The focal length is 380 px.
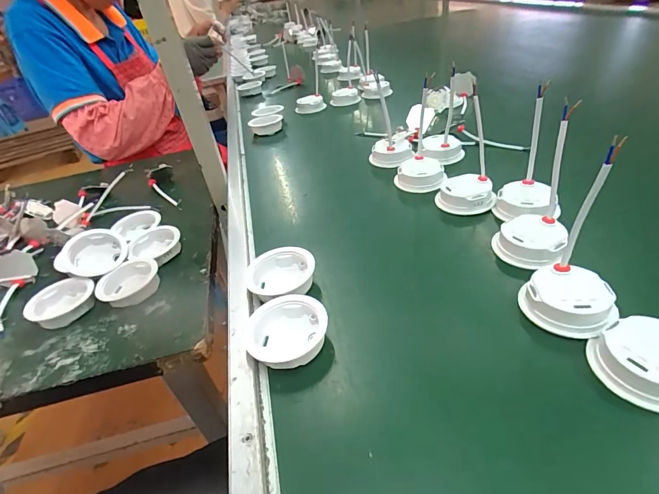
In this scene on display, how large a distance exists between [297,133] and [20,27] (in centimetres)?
59.1

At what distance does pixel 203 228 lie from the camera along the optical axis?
58.0cm

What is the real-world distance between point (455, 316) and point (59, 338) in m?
0.525

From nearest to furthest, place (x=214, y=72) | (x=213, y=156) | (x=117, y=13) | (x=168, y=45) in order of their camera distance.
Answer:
1. (x=168, y=45)
2. (x=213, y=156)
3. (x=117, y=13)
4. (x=214, y=72)

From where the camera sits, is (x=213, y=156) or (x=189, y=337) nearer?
(x=189, y=337)

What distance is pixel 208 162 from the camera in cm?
57.9

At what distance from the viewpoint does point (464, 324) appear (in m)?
0.578

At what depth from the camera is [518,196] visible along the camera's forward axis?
0.446 m

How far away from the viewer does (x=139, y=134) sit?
87.5cm

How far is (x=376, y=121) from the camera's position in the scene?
2.966 feet

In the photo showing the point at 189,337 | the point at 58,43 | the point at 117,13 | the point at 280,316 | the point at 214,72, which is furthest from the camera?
the point at 214,72

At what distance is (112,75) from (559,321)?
103.4 centimetres

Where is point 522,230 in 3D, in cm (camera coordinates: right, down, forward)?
(19.8, -1.7, 38.6)

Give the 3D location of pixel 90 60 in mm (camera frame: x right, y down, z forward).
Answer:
(-545, -427, 858)

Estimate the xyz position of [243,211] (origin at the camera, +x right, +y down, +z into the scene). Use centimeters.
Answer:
(-12.4, -5.1, 54.6)

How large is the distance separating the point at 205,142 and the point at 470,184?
375 mm

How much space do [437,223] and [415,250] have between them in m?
0.064

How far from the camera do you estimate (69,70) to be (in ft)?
2.609

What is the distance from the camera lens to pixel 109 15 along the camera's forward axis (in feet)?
3.058

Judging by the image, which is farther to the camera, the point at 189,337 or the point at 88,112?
the point at 88,112

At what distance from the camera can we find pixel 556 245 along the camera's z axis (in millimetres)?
362

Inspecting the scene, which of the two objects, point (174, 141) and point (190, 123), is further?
point (174, 141)

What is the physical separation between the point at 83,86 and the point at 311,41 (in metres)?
1.118
